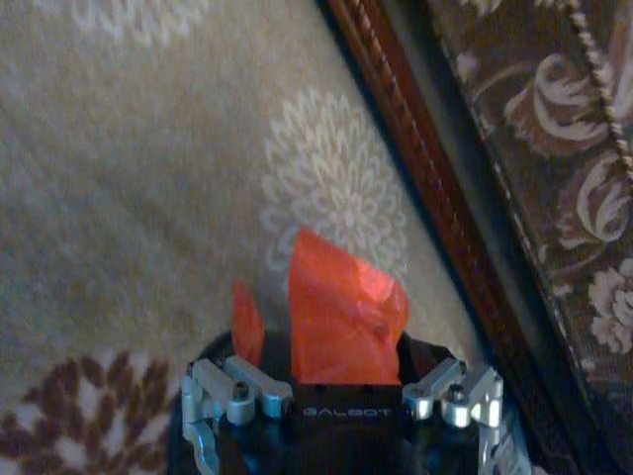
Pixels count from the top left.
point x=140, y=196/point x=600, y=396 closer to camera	Point x=140, y=196
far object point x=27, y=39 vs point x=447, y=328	Point x=447, y=328
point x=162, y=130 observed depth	0.460 m
